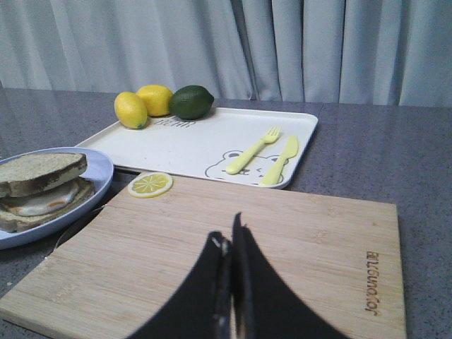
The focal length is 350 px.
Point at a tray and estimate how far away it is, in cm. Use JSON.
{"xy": [196, 148], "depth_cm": 57.7}
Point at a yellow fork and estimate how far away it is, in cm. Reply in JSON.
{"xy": [234, 167], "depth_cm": 49.8}
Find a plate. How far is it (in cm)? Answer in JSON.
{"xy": [101, 167], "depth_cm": 51.4}
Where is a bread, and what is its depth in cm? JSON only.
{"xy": [33, 173], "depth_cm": 41.1}
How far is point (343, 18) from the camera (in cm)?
64.6
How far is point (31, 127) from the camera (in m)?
0.728
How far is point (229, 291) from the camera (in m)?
0.092
